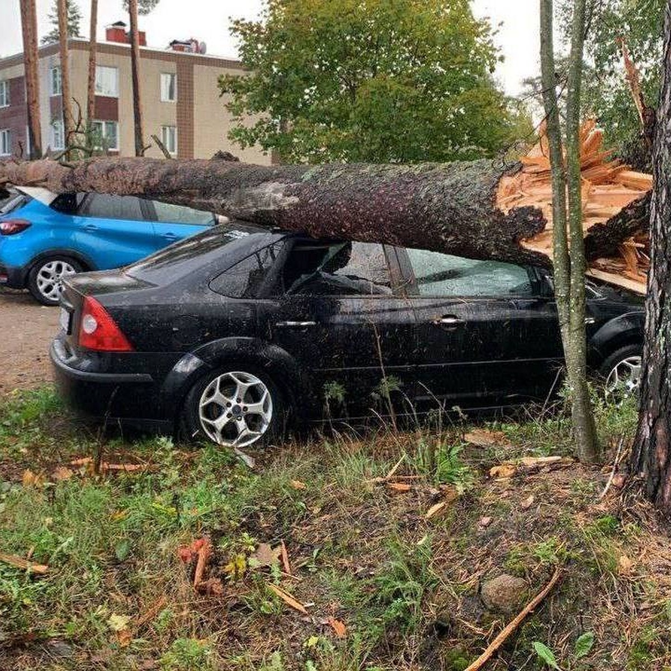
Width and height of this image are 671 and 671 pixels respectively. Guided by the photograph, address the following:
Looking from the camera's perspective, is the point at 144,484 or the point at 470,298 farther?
the point at 470,298

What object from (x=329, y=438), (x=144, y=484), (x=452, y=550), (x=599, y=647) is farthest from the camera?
(x=329, y=438)

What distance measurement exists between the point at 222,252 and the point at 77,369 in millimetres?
1178

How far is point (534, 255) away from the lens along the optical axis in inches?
183

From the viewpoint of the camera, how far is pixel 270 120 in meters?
18.6

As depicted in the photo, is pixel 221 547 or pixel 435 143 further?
pixel 435 143

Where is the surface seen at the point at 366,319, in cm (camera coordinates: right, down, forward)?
(20, -11, 566)

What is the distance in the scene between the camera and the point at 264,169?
6.58 meters

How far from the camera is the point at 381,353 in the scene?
224 inches

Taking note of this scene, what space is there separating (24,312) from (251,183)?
6.39 metres

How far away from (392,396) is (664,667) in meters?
3.09

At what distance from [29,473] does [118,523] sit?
43.0 inches

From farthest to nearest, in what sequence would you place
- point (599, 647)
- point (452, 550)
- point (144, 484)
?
1. point (144, 484)
2. point (452, 550)
3. point (599, 647)

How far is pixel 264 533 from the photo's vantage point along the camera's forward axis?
3979 millimetres

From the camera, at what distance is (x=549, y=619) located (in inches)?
121

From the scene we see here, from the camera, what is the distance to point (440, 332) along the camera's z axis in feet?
19.0

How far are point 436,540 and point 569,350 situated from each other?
3.69 ft

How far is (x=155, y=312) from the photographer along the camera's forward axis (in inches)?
212

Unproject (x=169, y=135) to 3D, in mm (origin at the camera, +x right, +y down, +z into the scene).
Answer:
(-9215, -11111, 48781)

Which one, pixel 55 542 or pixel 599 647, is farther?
pixel 55 542

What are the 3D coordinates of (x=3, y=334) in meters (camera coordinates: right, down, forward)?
(-3.80, -0.01, 10.05)

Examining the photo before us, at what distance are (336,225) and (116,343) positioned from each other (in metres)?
1.55

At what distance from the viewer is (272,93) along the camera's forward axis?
1773 centimetres
